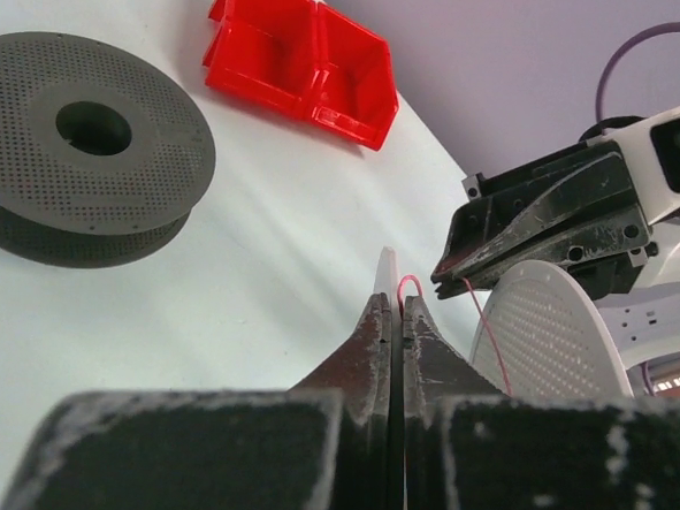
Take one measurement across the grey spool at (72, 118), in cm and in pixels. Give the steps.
Physical size ~ 20.3 cm
Edge pixels: (72, 36), (72, 266)
Apparent size = 266 - 36 = 230 px
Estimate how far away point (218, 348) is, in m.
0.452
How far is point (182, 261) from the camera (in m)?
0.470
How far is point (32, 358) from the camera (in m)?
0.364
